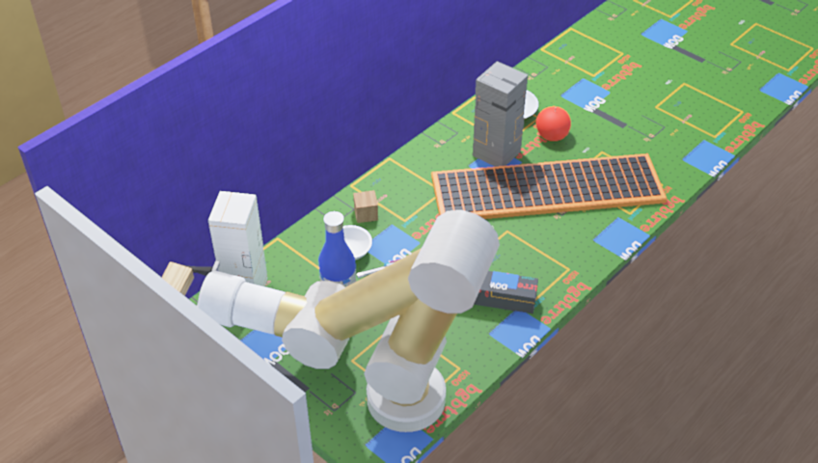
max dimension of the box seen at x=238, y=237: 0.15 m
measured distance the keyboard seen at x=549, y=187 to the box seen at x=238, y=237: 0.64 m
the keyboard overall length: 0.43 m
